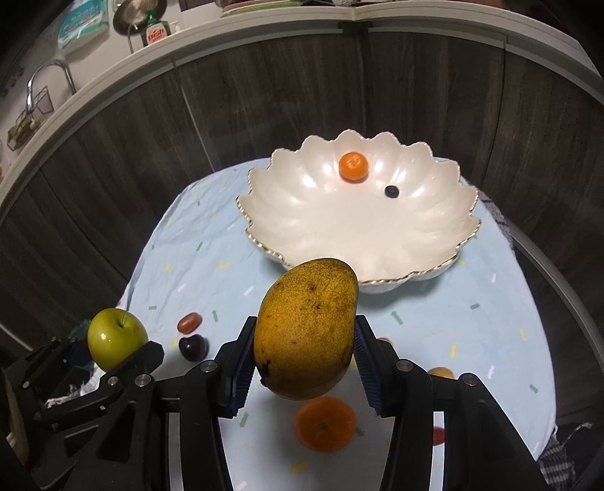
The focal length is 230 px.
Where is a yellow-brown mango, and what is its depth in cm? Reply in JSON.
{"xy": [306, 329], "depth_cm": 9.4}
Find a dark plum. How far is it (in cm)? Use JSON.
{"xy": [193, 348], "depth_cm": 20.1}
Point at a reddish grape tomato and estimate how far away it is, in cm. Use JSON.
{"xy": [190, 323], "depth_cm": 22.7}
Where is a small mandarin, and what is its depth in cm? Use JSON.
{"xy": [353, 166], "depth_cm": 32.1}
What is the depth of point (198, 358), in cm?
20.4
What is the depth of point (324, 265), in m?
0.12
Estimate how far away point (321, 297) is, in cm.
10.5
